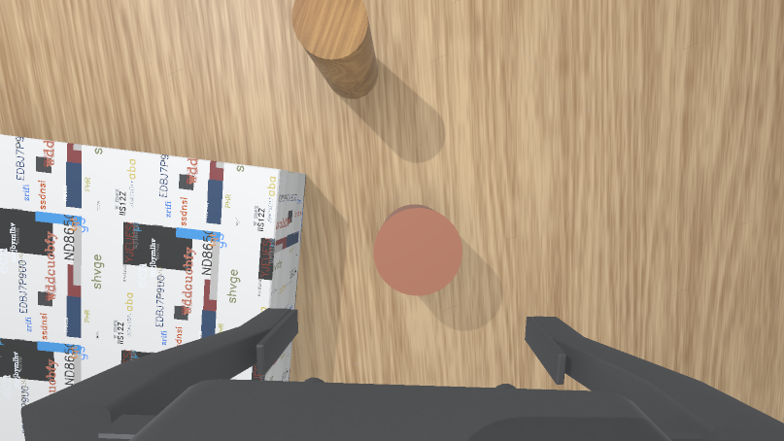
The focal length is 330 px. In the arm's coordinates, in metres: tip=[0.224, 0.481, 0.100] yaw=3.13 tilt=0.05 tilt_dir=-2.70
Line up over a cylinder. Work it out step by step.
Cylinder: pixel (417, 251)
Where the gripper would land: (407, 272)
Error right in the image ≈ 0.006 m
Error up in the image ≈ 0.014 m
Image right, in the arm's axes = (cos(yaw), sin(yaw)) = (cos(3.13), sin(3.13)) = (-1.000, 0.012)
Image up, in the arm's axes = (-sin(yaw), cos(yaw)) = (-0.012, -1.000)
Move = error right * image right + error up * image up = 0.006 * (-1.000, 0.012) + 0.014 * (-0.012, -1.000) = (-0.006, -0.014) m
Goal = tip + move = (0.224, 0.481) + (-0.006, -0.014) = (0.218, 0.467) m
Distance to move = sqrt((-0.006)^2 + (-0.014)^2) = 0.015 m
Lined up already (within 0.02 m)? 0.015 < 0.02, so yes
